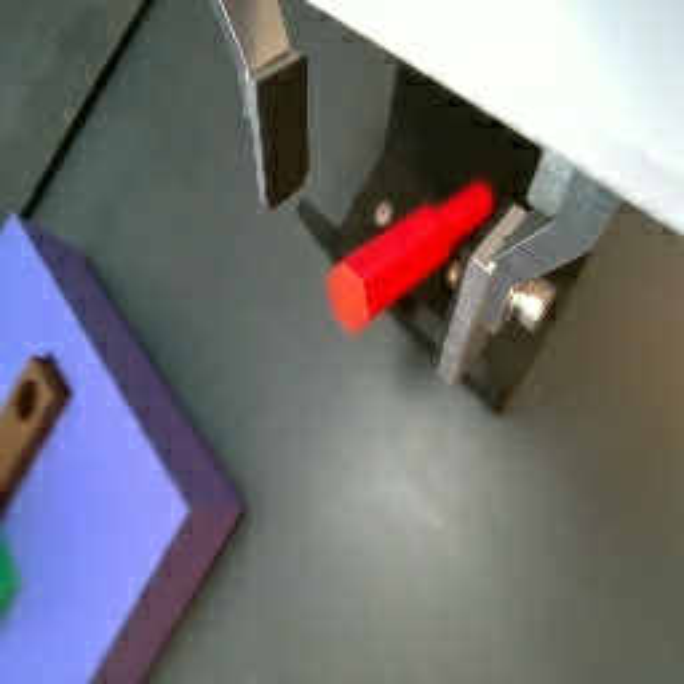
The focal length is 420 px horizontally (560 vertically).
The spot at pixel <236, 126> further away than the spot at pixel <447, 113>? yep
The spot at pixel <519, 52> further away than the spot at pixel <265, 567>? nope
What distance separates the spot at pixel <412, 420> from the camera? 22.4 cm
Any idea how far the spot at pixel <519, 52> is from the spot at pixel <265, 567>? 22.7 cm
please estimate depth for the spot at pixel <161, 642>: 24.6 cm
